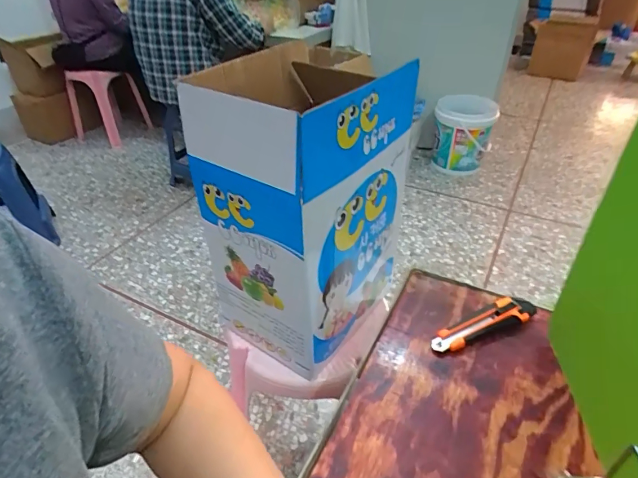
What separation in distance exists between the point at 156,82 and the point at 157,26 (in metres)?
0.237

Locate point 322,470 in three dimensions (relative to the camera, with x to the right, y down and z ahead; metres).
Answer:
(0.003, 0.239, 0.432)

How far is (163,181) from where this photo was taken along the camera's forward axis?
2291 millimetres

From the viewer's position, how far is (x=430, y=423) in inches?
18.40

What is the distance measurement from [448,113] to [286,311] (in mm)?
1591

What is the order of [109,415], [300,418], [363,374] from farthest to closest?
1. [300,418]
2. [363,374]
3. [109,415]

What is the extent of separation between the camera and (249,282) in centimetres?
69.9

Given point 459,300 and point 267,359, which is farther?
point 267,359

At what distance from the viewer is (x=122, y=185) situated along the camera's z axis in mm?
2334

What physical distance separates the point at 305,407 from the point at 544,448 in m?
0.817

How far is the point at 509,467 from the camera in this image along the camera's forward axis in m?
0.427

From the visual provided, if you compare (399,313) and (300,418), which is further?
(300,418)

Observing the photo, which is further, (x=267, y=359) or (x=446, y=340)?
(x=267, y=359)

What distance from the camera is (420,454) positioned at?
0.443 metres

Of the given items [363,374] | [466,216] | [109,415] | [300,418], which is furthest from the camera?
[466,216]

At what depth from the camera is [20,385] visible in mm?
175

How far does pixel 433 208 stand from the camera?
75.92 inches

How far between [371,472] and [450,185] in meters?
1.805

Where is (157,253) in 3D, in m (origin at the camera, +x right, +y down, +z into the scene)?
(-0.675, 0.060, 1.755)

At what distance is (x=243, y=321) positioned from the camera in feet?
2.572

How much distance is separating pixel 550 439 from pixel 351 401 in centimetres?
21.5

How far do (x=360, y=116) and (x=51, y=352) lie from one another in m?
0.461

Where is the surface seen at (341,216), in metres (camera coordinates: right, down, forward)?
(0.032, -0.032, 0.604)
